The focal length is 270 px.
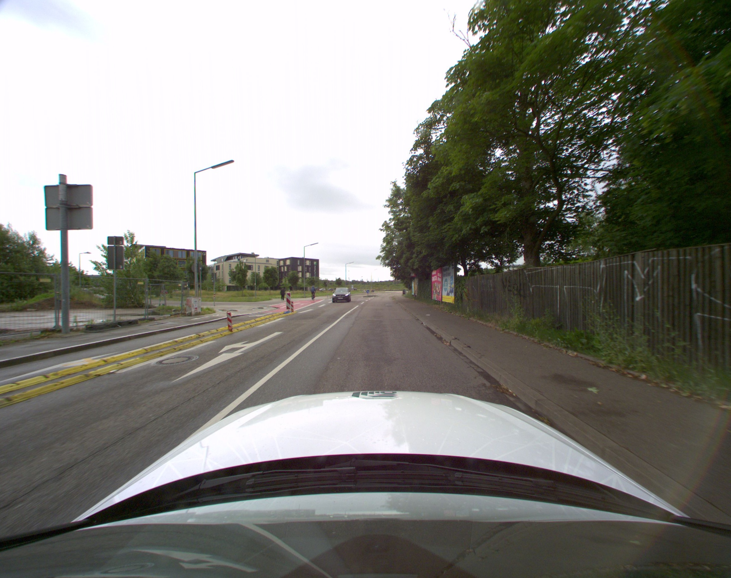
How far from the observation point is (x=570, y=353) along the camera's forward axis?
5.53 metres

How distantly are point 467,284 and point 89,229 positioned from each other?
51.4ft

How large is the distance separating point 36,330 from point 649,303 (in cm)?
1827

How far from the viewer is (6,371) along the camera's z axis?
5564mm

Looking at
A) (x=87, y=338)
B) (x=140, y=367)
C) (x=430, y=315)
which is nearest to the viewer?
(x=140, y=367)

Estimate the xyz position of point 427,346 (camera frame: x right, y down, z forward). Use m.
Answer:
(1.43, 1.49, 6.92)

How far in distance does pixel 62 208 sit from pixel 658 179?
49.3ft

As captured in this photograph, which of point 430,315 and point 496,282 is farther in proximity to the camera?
point 430,315

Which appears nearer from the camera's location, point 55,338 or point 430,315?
point 55,338

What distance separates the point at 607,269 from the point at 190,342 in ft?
34.3

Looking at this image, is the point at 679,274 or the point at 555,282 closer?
the point at 679,274

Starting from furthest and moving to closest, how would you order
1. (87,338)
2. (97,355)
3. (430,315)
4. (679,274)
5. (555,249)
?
(430,315)
(555,249)
(87,338)
(97,355)
(679,274)

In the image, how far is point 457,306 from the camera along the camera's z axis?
1404 centimetres

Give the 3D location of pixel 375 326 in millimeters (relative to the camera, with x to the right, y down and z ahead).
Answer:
(182, 1492, 10636)

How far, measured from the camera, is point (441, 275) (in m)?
21.0

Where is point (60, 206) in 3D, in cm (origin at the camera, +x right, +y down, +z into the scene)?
(-1030, -264, 908)

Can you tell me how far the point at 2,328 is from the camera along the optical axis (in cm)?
1010

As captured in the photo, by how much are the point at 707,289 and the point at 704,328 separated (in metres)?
0.57

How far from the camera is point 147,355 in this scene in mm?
6151

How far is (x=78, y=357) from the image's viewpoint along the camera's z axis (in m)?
6.64

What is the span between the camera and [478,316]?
1107 cm

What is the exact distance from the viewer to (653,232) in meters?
5.10

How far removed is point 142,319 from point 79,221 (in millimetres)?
5162
